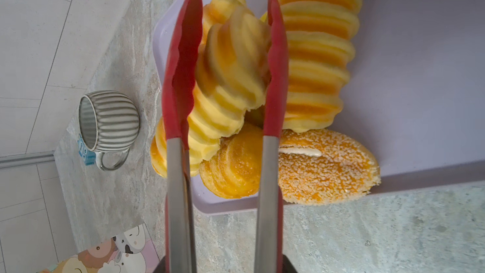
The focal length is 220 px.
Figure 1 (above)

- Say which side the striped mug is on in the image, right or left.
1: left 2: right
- 1
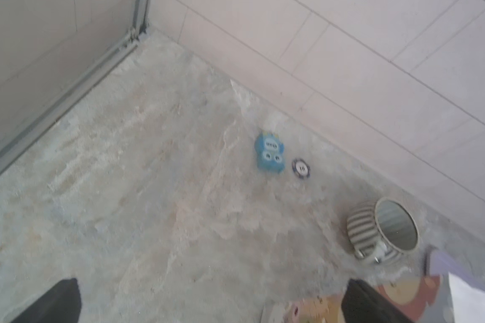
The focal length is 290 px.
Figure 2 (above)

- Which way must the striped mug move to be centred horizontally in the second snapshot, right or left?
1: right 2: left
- 2
